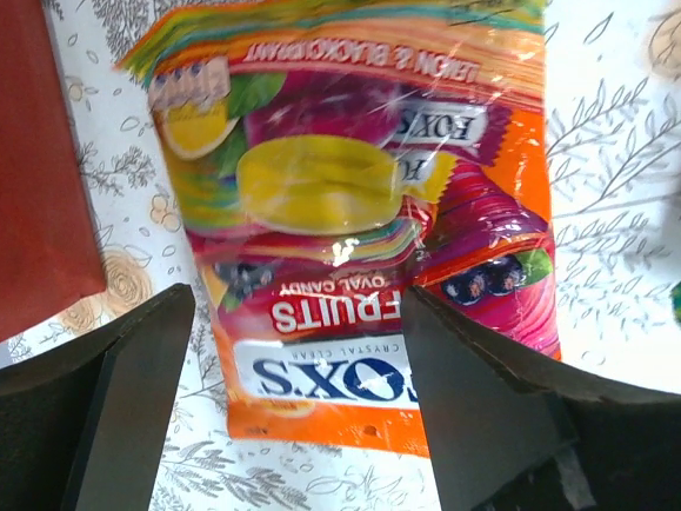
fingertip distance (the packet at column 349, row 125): 6cm
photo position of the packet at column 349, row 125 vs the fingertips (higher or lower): higher
